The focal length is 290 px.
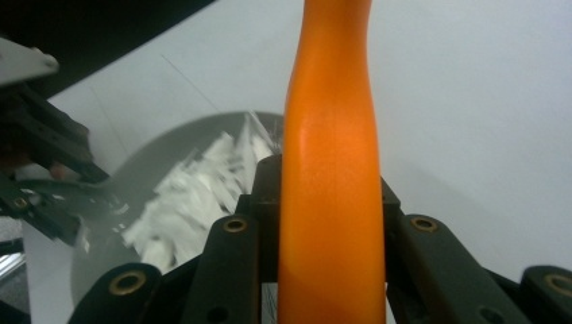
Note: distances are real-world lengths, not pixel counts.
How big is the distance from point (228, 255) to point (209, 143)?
191 mm

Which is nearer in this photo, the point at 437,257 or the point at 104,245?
the point at 437,257

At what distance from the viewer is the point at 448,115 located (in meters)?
0.216

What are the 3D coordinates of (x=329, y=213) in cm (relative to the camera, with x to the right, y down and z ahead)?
(1.0, 1.2, 6.9)

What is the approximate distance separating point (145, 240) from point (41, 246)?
0.335 ft

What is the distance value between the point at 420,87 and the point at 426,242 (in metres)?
0.203

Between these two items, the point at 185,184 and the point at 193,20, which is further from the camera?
the point at 193,20

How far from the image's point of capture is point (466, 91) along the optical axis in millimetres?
224

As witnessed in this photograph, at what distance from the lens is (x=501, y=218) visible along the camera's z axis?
0.164m

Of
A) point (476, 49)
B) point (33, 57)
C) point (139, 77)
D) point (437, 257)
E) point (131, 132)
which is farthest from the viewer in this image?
point (139, 77)

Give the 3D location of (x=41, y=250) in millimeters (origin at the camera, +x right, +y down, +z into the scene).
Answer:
(-196, 71, 233)

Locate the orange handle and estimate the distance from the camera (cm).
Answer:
[331, 168], 7.2 cm

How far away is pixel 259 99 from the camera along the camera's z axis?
0.900ft

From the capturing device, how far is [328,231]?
0.068 metres

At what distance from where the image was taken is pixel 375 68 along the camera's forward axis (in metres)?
0.261

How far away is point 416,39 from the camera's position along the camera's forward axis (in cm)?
27.0

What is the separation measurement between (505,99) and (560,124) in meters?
0.036

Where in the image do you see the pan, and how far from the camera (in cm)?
[135, 168], 22.9 cm

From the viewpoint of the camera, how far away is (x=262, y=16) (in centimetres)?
35.8
